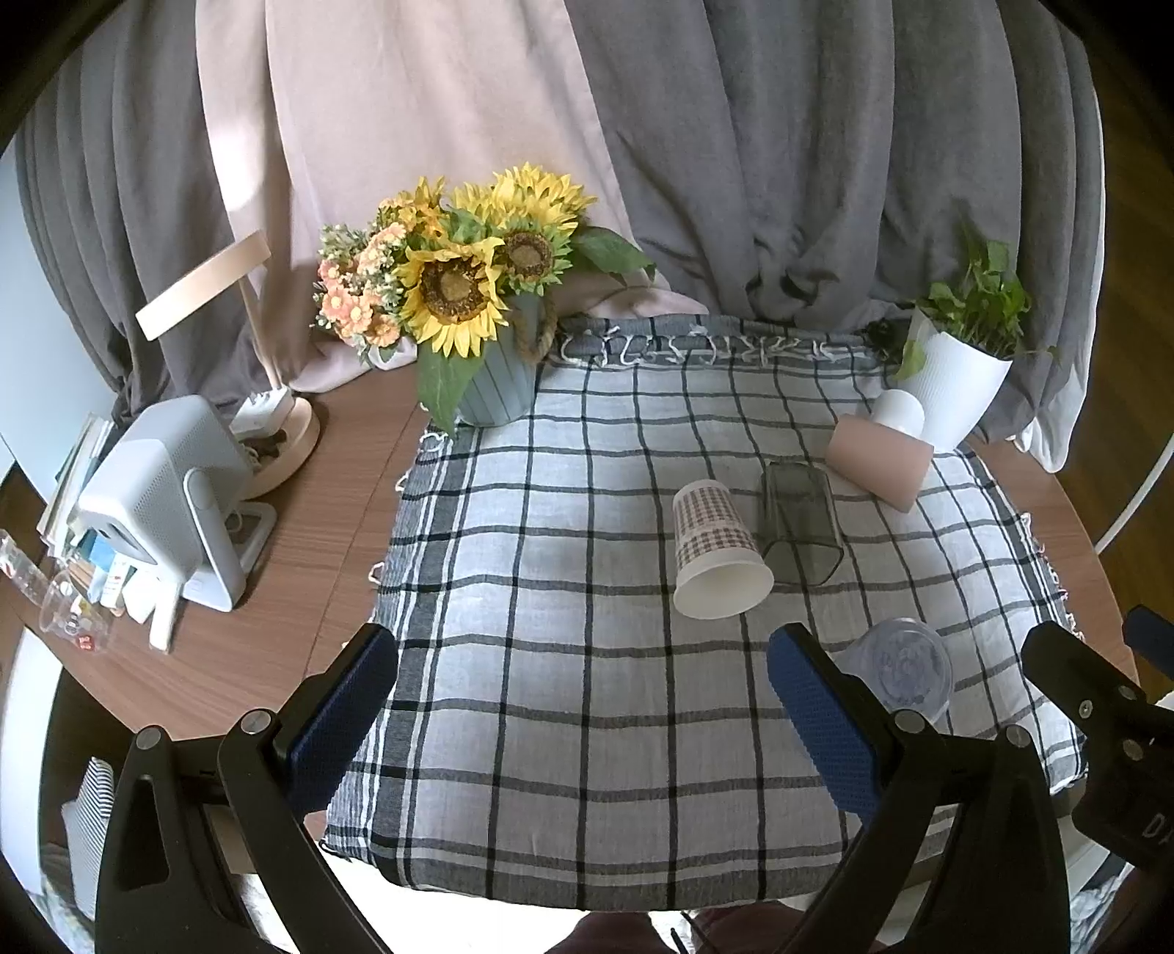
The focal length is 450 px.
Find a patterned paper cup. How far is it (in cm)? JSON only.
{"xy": [723, 577], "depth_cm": 29.6}
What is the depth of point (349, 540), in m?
0.414
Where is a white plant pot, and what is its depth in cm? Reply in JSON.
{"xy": [960, 379], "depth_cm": 35.1}
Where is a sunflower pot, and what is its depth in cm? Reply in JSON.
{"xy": [499, 395], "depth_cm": 46.7}
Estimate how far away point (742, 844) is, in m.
0.216
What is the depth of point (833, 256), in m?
0.414
